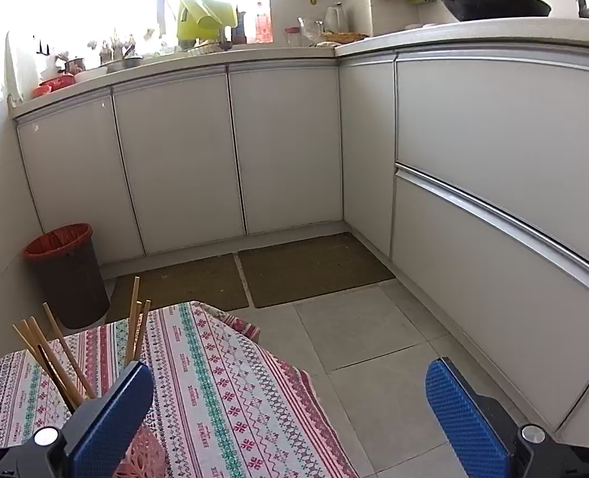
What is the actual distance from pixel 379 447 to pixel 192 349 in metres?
0.418

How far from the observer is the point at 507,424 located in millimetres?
66

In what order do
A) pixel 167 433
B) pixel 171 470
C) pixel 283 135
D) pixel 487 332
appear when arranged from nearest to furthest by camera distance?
1. pixel 171 470
2. pixel 167 433
3. pixel 487 332
4. pixel 283 135

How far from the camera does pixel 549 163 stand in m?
0.435

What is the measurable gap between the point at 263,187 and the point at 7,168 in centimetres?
94.8

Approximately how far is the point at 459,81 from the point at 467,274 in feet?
1.412

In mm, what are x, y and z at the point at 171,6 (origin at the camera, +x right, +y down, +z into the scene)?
(-622, -1223, 1379)

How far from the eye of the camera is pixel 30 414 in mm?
361

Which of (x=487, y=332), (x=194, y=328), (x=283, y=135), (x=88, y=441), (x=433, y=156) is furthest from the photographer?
(x=283, y=135)

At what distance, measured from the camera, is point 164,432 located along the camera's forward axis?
1.196 feet

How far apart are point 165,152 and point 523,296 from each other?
112.0 cm

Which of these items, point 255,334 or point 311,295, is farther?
point 311,295

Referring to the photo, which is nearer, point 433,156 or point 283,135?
point 433,156

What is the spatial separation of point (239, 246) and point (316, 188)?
1.237ft

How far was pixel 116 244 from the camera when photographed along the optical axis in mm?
1171

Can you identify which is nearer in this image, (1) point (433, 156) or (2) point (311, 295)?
(1) point (433, 156)

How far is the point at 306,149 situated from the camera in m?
1.237

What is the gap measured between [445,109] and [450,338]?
59.4cm

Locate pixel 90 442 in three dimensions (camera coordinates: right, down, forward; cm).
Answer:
(-5.1, 4.9, 6.1)

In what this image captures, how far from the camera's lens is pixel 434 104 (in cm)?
69.8

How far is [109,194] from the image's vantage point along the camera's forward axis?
3.572 ft

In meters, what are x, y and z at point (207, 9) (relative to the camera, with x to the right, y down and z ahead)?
(-0.352, -0.960, 1.141)

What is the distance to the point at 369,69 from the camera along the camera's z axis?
3.080 ft
